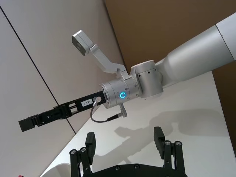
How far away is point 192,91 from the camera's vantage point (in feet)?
2.004

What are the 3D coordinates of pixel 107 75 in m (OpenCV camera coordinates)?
(-0.062, -0.062, 0.826)

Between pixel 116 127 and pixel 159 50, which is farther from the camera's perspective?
pixel 159 50

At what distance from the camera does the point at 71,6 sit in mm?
625

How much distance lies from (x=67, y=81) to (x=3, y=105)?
23.1 centimetres

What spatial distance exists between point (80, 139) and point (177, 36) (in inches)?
26.33

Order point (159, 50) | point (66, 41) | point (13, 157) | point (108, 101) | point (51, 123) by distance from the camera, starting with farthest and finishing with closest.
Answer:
point (159, 50) > point (66, 41) > point (51, 123) > point (13, 157) > point (108, 101)

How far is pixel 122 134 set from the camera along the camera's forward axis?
49.7 cm

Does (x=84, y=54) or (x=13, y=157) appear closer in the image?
(x=84, y=54)

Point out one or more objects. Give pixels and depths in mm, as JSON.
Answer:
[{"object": "brown panel", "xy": [166, 25], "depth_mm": 743}]

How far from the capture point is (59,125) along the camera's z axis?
1.728 ft

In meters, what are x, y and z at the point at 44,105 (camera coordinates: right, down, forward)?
(-0.251, 0.065, 0.488)

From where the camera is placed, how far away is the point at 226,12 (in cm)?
62.2

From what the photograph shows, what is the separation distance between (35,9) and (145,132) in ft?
1.813

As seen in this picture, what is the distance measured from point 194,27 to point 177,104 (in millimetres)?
405

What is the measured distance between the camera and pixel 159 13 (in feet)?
2.387

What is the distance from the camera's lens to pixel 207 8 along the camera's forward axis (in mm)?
639

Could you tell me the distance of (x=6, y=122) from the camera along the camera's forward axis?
0.386m
